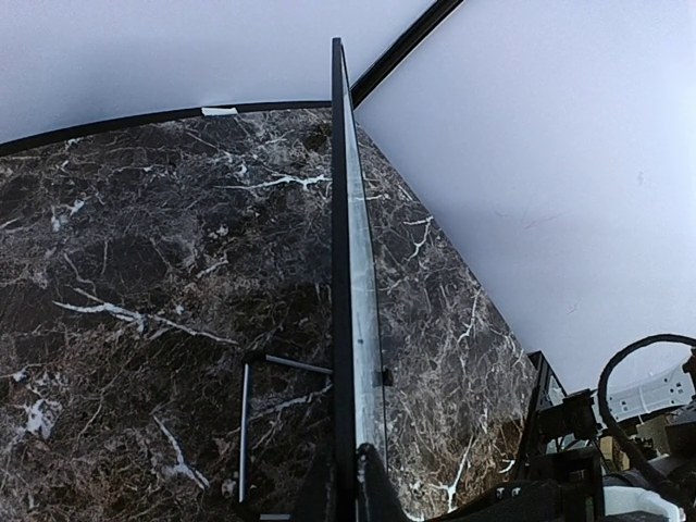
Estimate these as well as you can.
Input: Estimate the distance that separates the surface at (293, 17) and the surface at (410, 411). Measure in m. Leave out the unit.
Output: 0.542
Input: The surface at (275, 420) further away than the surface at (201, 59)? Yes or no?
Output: no
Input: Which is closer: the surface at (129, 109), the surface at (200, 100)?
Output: surface at (129, 109)
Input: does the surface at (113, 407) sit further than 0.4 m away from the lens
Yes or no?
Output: no
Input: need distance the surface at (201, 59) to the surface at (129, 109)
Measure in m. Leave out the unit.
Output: 0.110
